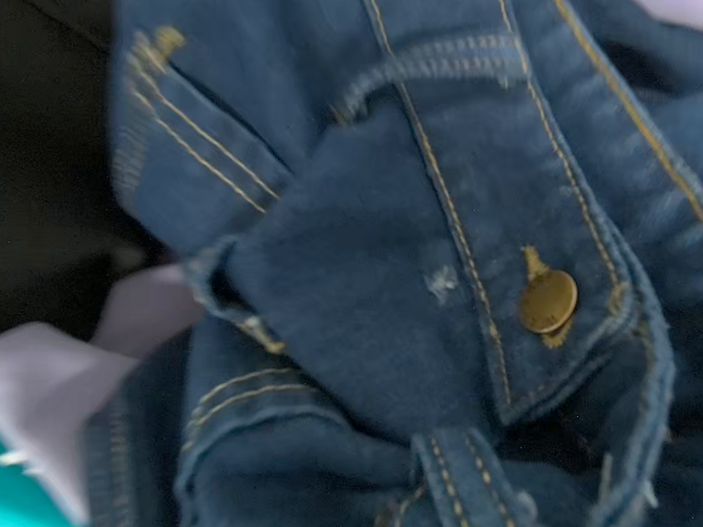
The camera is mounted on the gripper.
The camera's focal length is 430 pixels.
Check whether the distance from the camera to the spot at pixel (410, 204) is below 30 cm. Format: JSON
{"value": true}

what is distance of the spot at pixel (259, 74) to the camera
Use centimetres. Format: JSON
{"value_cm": 13.6}

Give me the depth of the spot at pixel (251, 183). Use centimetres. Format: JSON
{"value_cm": 13.4}

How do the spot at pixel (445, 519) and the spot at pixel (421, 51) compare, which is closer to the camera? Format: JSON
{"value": "spot at pixel (445, 519)"}

